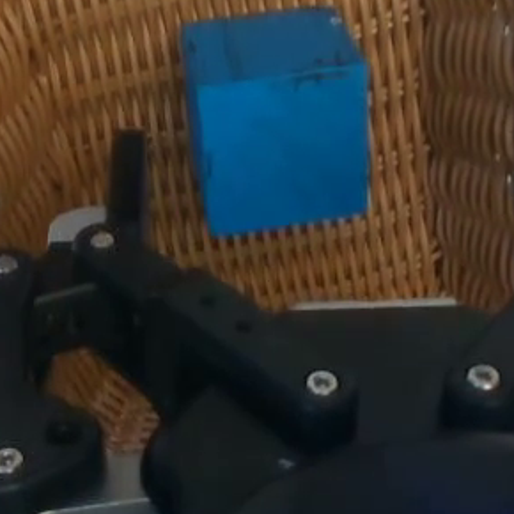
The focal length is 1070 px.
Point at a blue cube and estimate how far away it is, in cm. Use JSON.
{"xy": [277, 78], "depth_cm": 30.1}
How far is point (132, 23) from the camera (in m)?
0.343
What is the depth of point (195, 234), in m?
0.392
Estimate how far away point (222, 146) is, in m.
0.311
